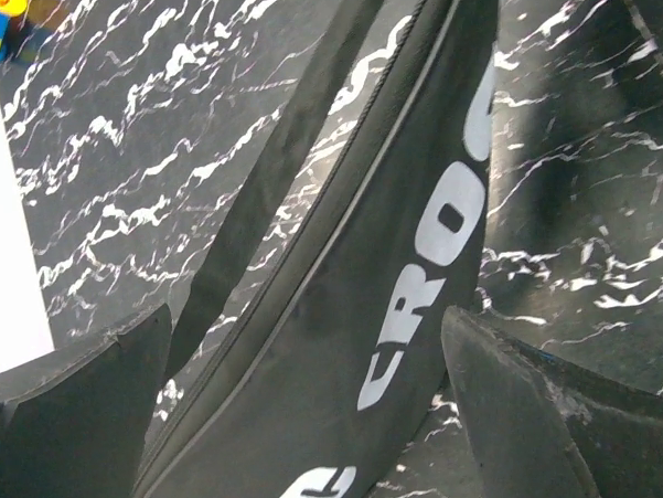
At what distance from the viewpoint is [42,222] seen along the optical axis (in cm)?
63.7

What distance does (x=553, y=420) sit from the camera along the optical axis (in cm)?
8.1

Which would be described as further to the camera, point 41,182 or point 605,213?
point 41,182

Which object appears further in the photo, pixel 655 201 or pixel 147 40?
pixel 147 40

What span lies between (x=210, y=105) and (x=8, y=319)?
1.287 feet

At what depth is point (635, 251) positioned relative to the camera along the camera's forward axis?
0.294m

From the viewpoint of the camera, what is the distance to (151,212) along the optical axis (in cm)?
51.9

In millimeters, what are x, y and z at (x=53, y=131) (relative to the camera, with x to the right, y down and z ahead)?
(-369, -155, 616)

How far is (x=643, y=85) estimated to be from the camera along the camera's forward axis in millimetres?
290

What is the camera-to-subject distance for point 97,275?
574mm

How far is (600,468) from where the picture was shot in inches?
2.68

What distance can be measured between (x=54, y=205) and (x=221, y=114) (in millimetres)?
315

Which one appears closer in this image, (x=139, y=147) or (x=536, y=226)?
(x=536, y=226)

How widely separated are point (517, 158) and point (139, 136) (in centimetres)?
39.9

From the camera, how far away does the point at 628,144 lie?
29.5 centimetres

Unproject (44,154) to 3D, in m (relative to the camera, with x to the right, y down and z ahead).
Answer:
(-0.389, -0.129, 0.629)

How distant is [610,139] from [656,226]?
2.32 inches
